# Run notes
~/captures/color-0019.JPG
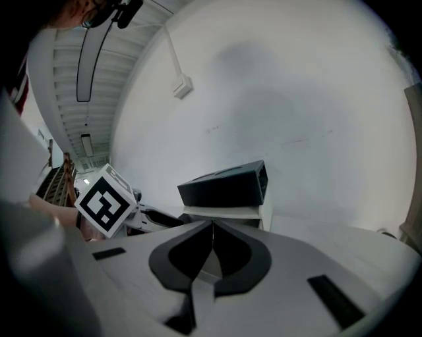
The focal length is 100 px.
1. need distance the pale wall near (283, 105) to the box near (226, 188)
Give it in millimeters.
Roughly 292 millimetres.
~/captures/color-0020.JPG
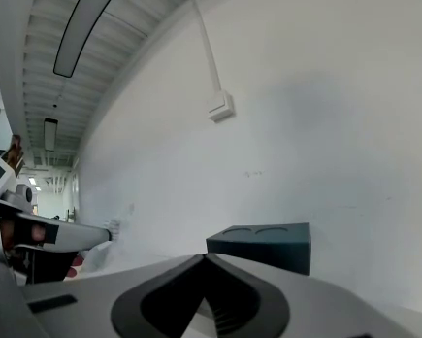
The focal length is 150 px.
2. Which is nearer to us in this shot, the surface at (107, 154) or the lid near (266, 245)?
The lid near (266, 245), I think.
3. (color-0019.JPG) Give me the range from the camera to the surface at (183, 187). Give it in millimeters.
About 289 millimetres from the camera.
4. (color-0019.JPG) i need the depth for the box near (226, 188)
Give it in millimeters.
Roughly 207 millimetres from the viewpoint.
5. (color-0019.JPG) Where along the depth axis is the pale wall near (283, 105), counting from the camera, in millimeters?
Maybe 225 millimetres.
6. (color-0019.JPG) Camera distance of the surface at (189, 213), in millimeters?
Looks like 293 millimetres.
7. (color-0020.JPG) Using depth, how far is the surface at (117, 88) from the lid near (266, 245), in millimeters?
Close to 1746 millimetres.
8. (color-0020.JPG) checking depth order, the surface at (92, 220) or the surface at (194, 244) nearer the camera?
It's the surface at (194, 244).
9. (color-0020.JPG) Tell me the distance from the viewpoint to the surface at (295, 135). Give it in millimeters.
The surface at (295, 135) sits about 389 millimetres away.
